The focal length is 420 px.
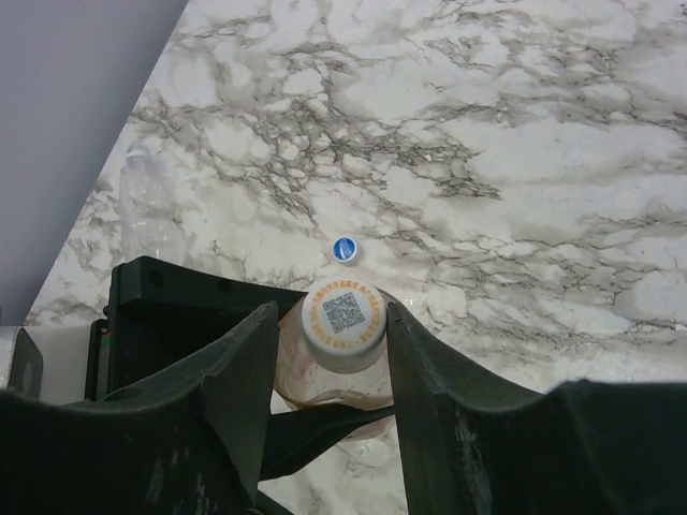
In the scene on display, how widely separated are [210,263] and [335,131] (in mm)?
224

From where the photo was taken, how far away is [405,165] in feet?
1.551

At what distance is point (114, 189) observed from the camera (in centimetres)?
60.8

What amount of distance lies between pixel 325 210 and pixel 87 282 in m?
0.361

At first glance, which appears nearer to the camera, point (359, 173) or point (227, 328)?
point (227, 328)

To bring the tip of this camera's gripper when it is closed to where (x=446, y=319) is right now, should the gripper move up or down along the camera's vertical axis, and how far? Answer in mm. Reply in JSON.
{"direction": "down", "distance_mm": 39}

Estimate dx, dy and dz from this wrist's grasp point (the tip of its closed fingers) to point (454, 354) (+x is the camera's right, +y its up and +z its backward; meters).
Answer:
(0.030, -0.002, 0.053)

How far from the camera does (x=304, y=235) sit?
0.492m

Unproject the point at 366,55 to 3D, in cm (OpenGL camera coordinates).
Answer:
(2.5, 25.8, -52.5)

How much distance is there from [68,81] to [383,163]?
0.467 m

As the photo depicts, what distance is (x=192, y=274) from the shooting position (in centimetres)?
19.3

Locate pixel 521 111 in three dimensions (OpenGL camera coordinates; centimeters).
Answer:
(18.6, 16.0, -44.6)

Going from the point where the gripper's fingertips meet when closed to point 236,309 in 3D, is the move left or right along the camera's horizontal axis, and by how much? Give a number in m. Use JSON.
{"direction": "left", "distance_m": 0.046}

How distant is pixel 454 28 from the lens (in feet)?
1.624

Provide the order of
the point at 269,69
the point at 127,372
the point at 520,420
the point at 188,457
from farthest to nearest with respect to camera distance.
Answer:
the point at 269,69, the point at 127,372, the point at 188,457, the point at 520,420

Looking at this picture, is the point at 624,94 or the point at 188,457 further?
the point at 624,94

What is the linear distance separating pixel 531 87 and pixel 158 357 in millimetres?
450

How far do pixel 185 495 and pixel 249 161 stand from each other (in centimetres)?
51.1

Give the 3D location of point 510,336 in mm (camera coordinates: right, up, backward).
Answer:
(155, -72, -398)

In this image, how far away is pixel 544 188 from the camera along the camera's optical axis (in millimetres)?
419

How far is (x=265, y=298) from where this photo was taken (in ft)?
0.674

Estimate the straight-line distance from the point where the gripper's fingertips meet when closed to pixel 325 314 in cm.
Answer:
0.7

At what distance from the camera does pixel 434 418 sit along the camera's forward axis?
0.067 m

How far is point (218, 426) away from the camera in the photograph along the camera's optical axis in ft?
0.273

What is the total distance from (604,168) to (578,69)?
117mm

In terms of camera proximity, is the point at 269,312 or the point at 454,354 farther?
the point at 269,312

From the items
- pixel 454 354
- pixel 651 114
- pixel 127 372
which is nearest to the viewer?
pixel 454 354
